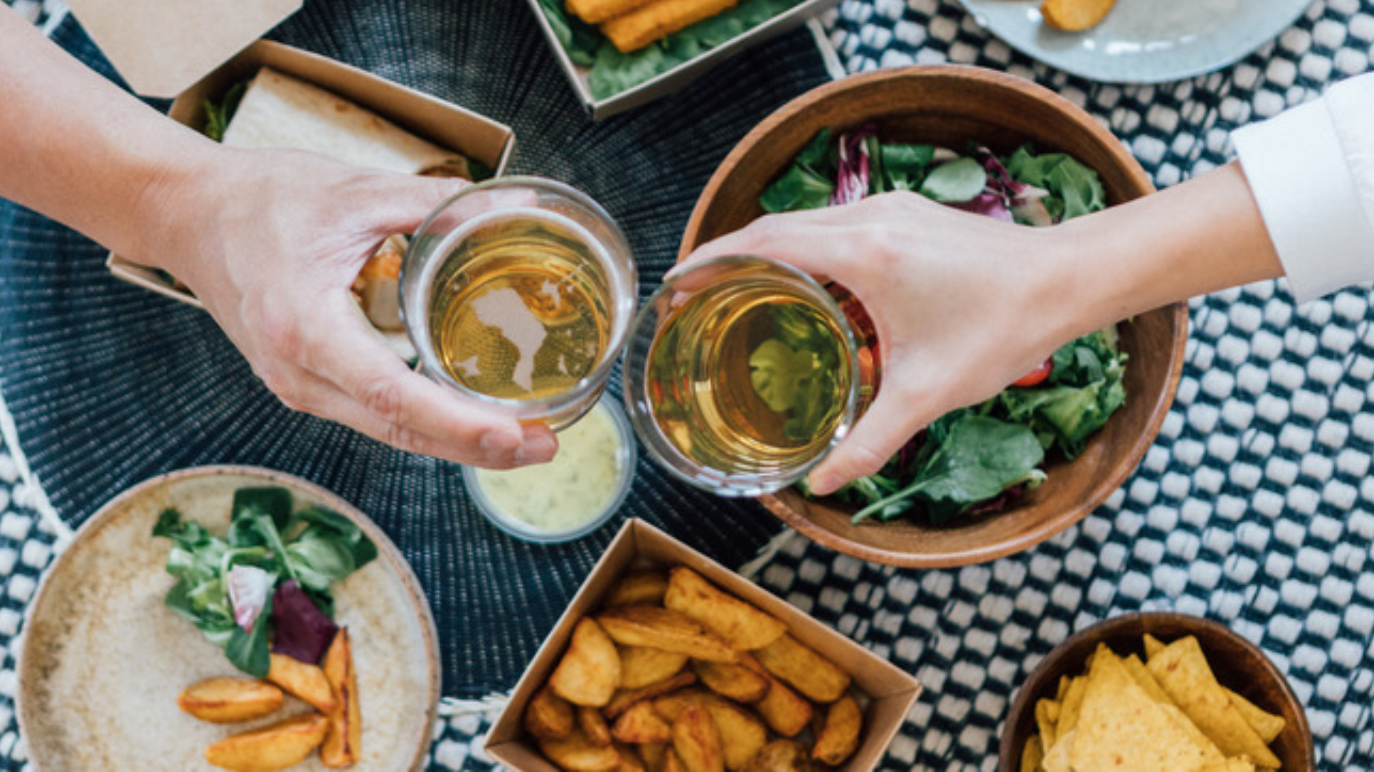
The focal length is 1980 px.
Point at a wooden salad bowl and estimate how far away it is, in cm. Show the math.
Position in the image: (997, 131)
Edges: (886, 71), (1048, 536)
Size in pixels = sqrt((1048 - 886)^2 + (536 - 71)^2) = 492 px
Physical size ≈ 20.5 cm
Depth = focal length * physical size / size in pixels = 1980 * 20.5 / 492 = 82.5 cm
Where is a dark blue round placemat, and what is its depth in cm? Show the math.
Position in the image: (210, 404)
Edges: (62, 512), (805, 33)
Size in pixels = sqrt((805 - 62)^2 + (512 - 33)^2) = 884 px
Physical size ≈ 40.4 cm
Depth = focal length * physical size / size in pixels = 1980 * 40.4 / 884 = 90.5 cm
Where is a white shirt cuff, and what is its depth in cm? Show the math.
Position in the image: (1308, 201)
Edges: (1276, 118), (1343, 286)
Size in pixels = sqrt((1343 - 1276)^2 + (286 - 118)^2) = 181 px
Physical size ≈ 6.7 cm
Depth = focal length * physical size / size in pixels = 1980 * 6.7 / 181 = 73.3 cm
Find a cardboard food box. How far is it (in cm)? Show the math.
Position in the image: (346, 86)
Edges: (112, 256), (508, 129)
Size in pixels = sqrt((508 - 112)^2 + (256 - 129)^2) = 416 px
Physical size ≈ 18.6 cm
Depth = focal length * physical size / size in pixels = 1980 * 18.6 / 416 = 88.5 cm
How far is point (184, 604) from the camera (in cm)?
88.3
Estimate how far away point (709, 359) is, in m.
0.765
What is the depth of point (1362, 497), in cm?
91.4
